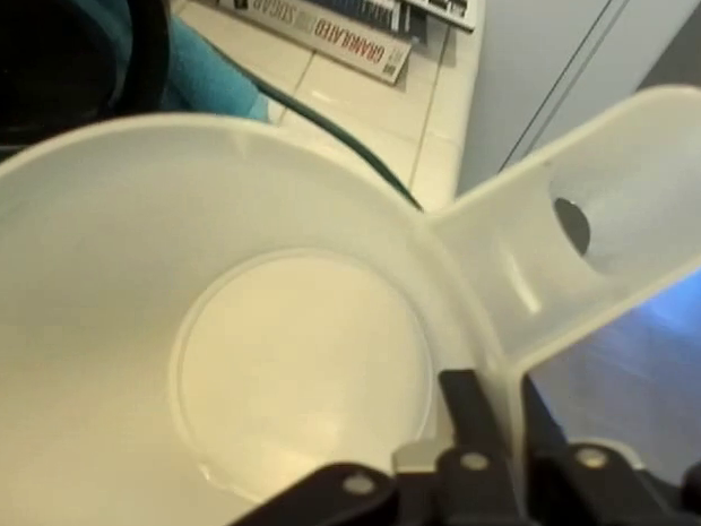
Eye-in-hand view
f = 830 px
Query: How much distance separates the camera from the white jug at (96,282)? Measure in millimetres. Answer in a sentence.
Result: The distance from the camera to the white jug at (96,282) is 198 millimetres.
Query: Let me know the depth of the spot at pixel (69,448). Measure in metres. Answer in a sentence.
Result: The distance from the camera to the spot at pixel (69,448) is 0.201 metres.
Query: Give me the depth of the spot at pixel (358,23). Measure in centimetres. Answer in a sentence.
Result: The distance from the camera to the spot at pixel (358,23) is 72.7 centimetres.
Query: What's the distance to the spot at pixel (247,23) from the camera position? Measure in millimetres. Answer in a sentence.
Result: The estimated depth of the spot at pixel (247,23) from the camera is 733 millimetres.
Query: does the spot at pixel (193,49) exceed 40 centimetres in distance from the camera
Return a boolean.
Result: True
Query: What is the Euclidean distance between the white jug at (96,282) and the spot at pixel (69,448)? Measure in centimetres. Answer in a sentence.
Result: In the real scene, the white jug at (96,282) and the spot at pixel (69,448) are separated by 4.2 centimetres, point to point.
